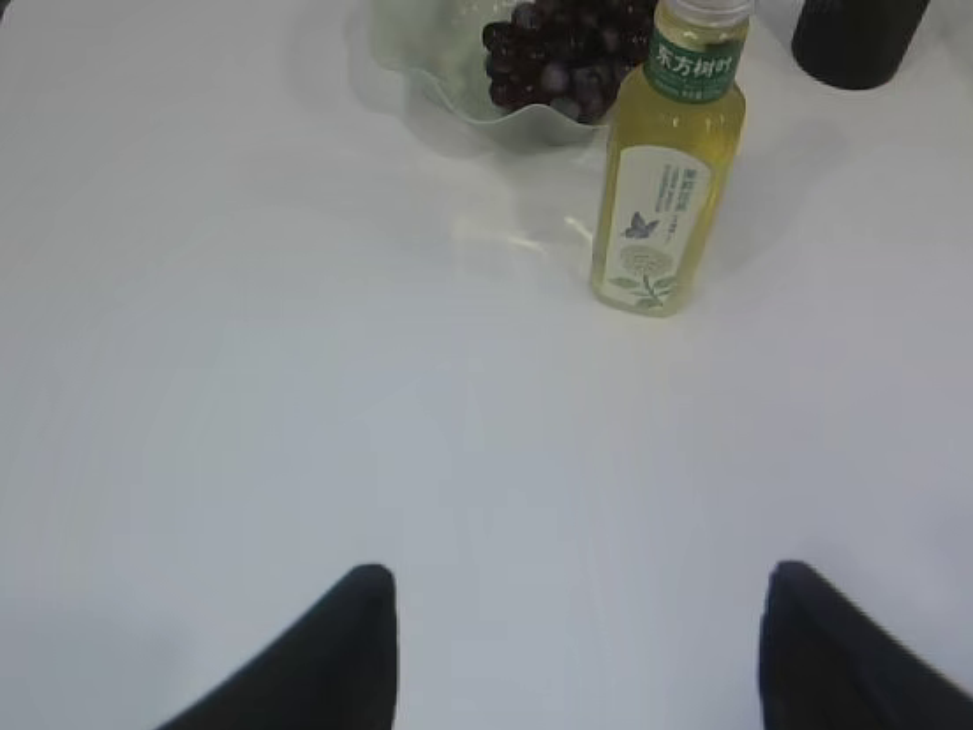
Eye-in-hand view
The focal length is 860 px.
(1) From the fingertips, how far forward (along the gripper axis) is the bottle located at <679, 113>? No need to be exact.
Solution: 27 centimetres.
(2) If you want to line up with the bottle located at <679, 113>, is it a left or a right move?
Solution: Right.
